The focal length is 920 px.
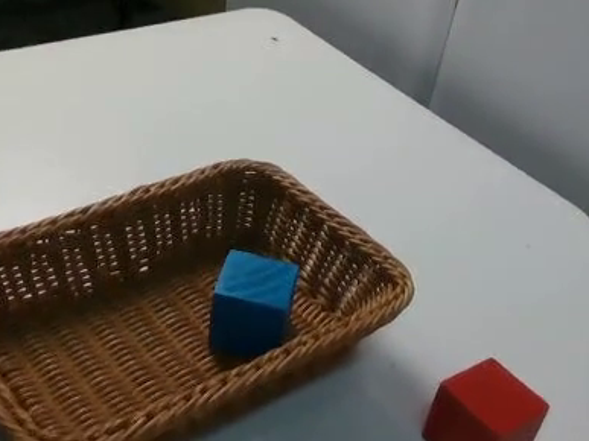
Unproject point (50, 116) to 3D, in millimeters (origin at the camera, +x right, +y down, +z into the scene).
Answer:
(-229, -99, 870)

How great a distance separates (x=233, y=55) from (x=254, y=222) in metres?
0.359

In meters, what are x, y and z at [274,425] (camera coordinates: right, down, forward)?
(-0.012, 0.132, 0.593)

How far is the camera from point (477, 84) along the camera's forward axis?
3.291 feet

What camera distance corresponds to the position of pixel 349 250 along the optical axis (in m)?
0.665

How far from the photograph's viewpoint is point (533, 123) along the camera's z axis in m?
0.955

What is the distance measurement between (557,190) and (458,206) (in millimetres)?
148

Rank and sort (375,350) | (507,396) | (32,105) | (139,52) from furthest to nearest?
1. (139,52)
2. (32,105)
3. (375,350)
4. (507,396)

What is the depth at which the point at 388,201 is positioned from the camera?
2.762ft

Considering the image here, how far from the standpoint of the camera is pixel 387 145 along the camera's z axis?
925mm

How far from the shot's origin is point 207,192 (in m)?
0.704

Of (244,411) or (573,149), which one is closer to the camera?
(244,411)

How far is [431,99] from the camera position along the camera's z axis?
106.5 centimetres

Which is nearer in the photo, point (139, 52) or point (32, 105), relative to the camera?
point (32, 105)

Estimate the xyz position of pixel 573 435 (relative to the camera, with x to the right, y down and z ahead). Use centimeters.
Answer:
(18.6, 14.5, 63.3)

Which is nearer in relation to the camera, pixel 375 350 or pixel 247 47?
pixel 375 350

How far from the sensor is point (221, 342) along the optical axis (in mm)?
619

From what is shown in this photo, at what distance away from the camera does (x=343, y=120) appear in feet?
3.126

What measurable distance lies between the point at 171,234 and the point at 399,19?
495mm

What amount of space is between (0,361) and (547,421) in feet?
1.208

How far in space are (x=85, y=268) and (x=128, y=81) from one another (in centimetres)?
34.9

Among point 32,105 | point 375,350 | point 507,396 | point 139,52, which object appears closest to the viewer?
point 507,396

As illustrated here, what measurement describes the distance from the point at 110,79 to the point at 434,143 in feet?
1.092
